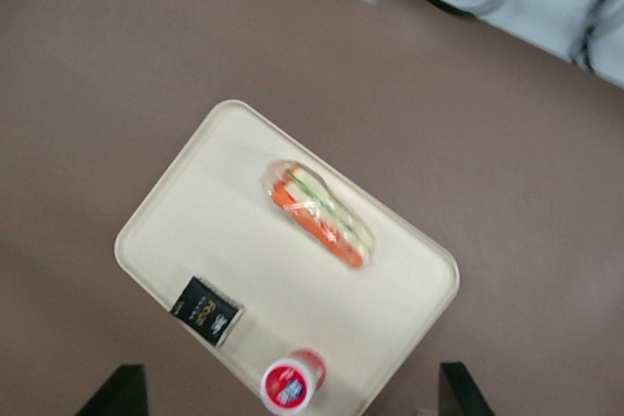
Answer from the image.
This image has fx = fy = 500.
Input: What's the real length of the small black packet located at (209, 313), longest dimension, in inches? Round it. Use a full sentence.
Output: Based on the photo, the length of the small black packet located at (209, 313) is estimated at 3 in.
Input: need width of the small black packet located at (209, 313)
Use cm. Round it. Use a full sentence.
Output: A grasp on the small black packet located at (209, 313) requires a jaw opening of about 5 cm.
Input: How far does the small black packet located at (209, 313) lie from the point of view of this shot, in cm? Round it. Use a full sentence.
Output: The distance between the lens and the small black packet located at (209, 313) is 59 cm.
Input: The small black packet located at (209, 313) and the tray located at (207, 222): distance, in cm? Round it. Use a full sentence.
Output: The distance of the small black packet located at (209, 313) from the tray located at (207, 222) is about 12 cm.
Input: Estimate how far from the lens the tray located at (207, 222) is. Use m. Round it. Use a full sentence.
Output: From the viewpoint of this photo, the tray located at (207, 222) is 0.64 m away.
